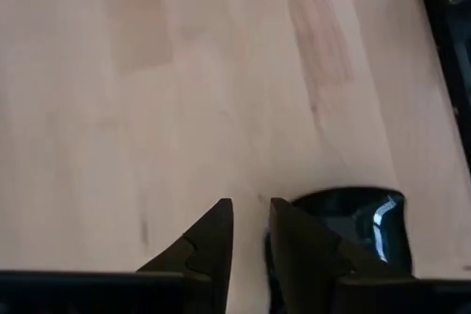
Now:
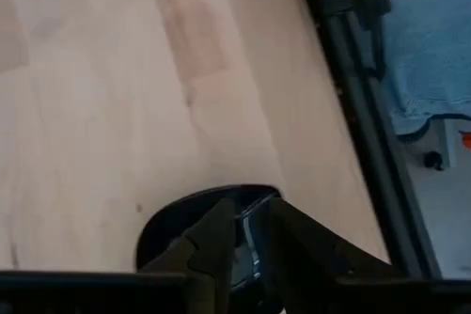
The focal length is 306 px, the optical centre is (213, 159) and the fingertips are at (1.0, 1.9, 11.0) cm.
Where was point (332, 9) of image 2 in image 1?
[460, 35]
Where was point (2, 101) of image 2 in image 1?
[146, 94]
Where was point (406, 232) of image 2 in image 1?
out of view
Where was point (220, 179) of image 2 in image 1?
[340, 179]
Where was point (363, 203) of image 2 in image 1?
out of view
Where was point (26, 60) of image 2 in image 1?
[171, 58]
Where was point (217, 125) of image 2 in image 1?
[339, 130]
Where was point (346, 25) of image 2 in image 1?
out of view
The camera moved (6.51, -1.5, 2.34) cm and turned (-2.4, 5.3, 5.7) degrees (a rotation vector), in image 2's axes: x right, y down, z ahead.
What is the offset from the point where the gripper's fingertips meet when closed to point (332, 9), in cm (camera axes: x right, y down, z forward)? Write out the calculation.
Match in image 1: (460, 35)
Lens distortion: small
Corrected for the turn = (460, 35) rotated by (2.4, -5.3, -5.7) degrees = (407, 7)
Parallax in x = 407 − 332 = 75 px
Pixels from centre = 407 − 213 = 194 px
Depth = (focal length × move right − pixels from centre × move ahead) ÷ parallax = (306 × 6.51 − 194 × 2.34) ÷ 75 = (1992.06 − 453.96) ÷ 75 = 1538.1 ÷ 75 = 20.5 cm
Right of the camera = (x − centre x) × depth ÷ focal length = (332 − 213) × 20.5 ÷ 306 = 8.0 cm
Down from the camera = (y − centre y) × depth ÷ focal length = (9 − 159) × 20.5 ÷ 306 = -10.0 cm
Offset = (right, down, depth) − fingertips = (8.0, -10.0, 20.5) − (1.0, 1.9, 11.0) = (7.0, -11.9, 9.5) cm
If I closed now, would that point be between the fingertips? no
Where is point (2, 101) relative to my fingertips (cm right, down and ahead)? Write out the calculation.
Match in image 1: (146, 94)
Lens distortion: small
Corrected for the turn = (146, 94) rotated by (2.4, -5.3, -5.7) degrees = (108, 87)
Parallax in x = 108 − 2 = 106 px
Pixels from centre = 108 − 213 = -105 px
Depth = (focal length × move right − pixels from centre × move ahead) ÷ parallax = (306 × 6.51 − (-105) × 2.34) ÷ 106 = (1992.06 − (-245.7)) ÷ 106 = 2237.76 ÷ 106 = 21.1 cm
Right of the camera ≈ -14.8 cm
Down from the camera ≈ -4.1 cm
Offset = (right, down, depth) − fingertips = (-14.8, -4.1, 21.1) − (1.0, 1.9, 11.0) = (-15.8, -6.0, 10.1) cm
If I closed now, would that point be between the fingertips? no
